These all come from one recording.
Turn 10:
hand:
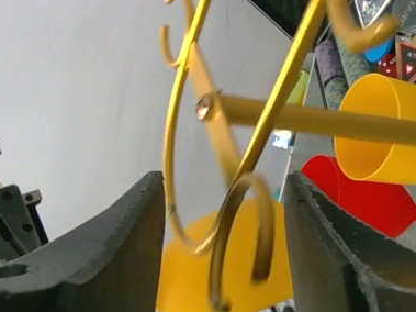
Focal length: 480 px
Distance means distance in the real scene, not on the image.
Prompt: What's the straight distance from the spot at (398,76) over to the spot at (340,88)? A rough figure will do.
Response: around 10 centimetres

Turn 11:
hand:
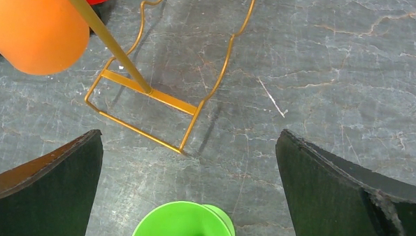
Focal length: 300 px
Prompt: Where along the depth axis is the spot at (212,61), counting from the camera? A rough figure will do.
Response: around 45 centimetres

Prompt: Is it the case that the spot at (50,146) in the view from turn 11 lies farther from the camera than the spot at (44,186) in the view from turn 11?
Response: yes

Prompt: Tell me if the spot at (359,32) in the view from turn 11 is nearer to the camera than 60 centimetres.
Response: yes

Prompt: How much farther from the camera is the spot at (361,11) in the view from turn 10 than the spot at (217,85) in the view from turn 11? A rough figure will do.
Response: 13 centimetres

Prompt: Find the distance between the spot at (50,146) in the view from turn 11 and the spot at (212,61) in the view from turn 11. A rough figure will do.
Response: around 27 centimetres

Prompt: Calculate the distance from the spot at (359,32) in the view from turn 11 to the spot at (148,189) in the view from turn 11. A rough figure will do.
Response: around 37 centimetres

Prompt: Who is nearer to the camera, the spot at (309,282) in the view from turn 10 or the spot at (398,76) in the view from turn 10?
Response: the spot at (309,282) in the view from turn 10

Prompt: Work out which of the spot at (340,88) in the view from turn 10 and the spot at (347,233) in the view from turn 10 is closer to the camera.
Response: the spot at (347,233) in the view from turn 10

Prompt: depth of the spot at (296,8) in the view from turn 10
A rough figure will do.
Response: around 69 centimetres

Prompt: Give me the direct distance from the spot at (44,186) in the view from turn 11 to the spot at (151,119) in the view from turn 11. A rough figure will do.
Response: around 35 centimetres

